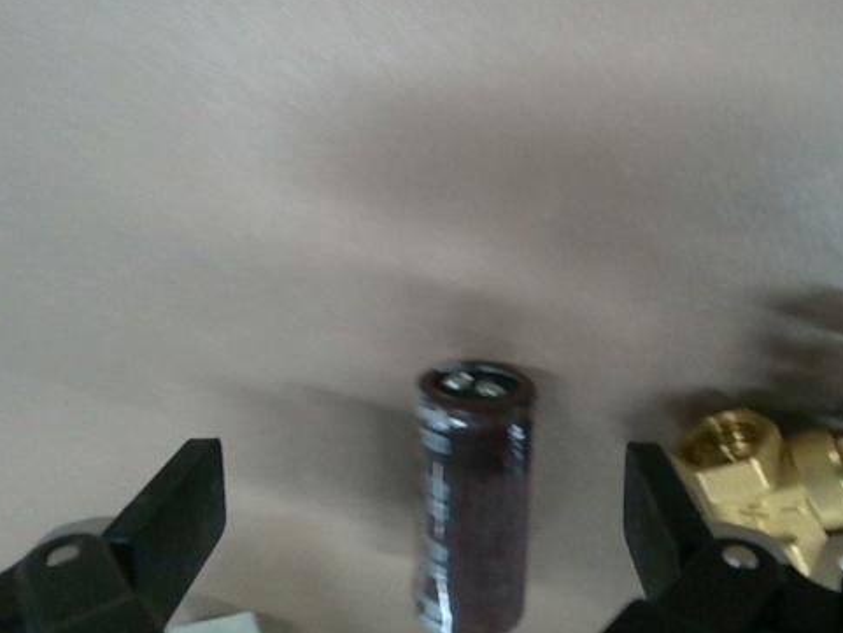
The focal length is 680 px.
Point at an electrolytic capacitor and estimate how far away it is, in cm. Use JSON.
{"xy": [474, 405], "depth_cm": 15.7}
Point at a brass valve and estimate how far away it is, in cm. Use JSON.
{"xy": [801, 486], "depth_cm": 15.6}
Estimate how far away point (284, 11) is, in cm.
16.7
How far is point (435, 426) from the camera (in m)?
0.16
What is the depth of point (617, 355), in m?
0.18
